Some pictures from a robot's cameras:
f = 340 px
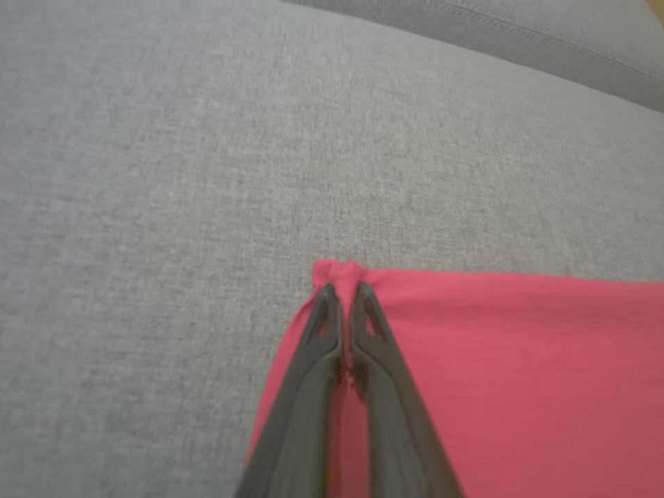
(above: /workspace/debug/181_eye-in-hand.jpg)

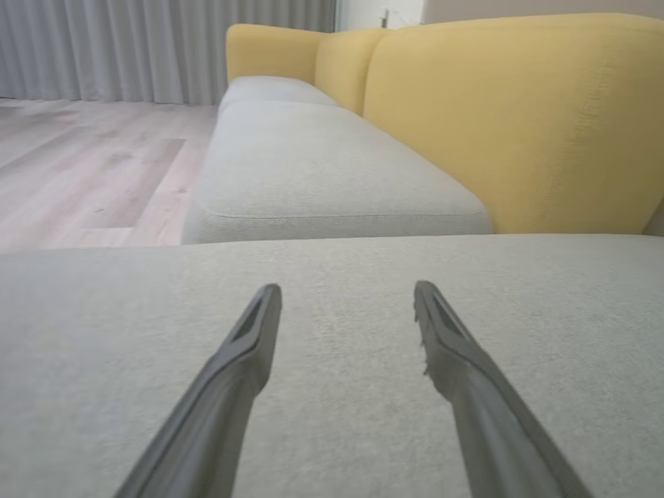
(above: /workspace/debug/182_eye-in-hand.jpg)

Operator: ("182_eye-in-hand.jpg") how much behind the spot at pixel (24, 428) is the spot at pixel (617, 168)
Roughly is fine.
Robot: About 381 mm.
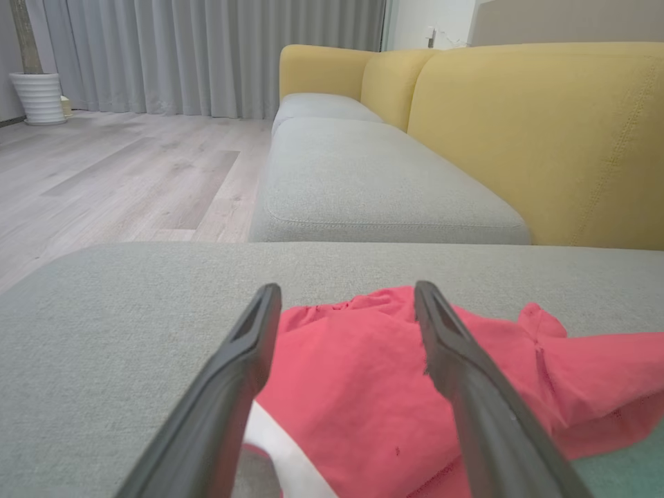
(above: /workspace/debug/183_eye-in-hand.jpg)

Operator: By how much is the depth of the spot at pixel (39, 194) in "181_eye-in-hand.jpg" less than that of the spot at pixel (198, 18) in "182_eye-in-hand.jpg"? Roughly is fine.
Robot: 2928 mm.
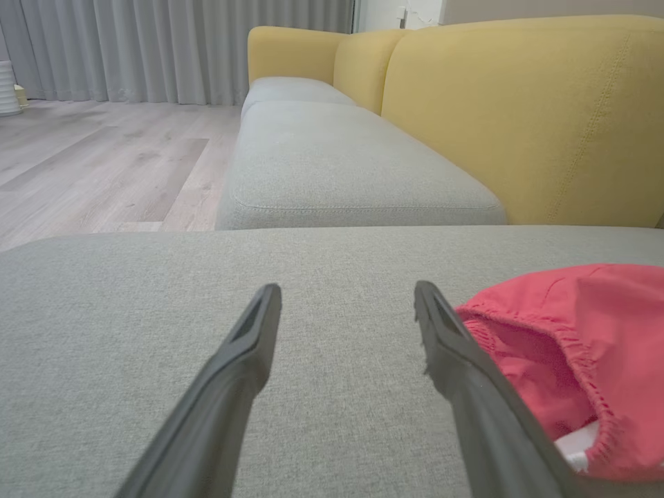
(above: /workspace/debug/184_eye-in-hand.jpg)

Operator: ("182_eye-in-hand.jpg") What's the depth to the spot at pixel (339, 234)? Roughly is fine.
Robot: About 553 mm.
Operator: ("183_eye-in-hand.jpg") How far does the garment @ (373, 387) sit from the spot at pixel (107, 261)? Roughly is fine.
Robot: About 361 mm.
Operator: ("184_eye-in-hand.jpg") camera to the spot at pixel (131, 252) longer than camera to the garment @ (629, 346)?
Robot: Yes.
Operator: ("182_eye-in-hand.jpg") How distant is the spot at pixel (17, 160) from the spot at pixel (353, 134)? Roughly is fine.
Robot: About 1729 mm.
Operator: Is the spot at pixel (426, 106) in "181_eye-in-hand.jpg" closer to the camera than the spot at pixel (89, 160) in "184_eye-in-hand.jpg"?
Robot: Yes.
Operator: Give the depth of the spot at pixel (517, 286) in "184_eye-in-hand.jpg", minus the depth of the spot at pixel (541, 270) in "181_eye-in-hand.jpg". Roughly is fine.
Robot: 97 mm.
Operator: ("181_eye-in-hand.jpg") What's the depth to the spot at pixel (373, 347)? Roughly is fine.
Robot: About 79 mm.
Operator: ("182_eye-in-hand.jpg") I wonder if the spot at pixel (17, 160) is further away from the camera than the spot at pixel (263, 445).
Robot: Yes.
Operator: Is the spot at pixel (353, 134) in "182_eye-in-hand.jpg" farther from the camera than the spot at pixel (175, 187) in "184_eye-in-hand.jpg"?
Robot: No.
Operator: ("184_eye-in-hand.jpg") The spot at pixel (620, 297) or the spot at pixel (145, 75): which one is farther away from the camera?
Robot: The spot at pixel (145, 75).
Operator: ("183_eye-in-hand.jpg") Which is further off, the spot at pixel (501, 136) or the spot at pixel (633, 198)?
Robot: The spot at pixel (501, 136).
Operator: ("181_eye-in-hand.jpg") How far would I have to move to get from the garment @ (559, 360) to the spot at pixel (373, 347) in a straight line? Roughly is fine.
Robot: About 76 mm.
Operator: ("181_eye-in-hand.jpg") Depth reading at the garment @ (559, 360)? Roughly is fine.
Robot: About 109 mm.
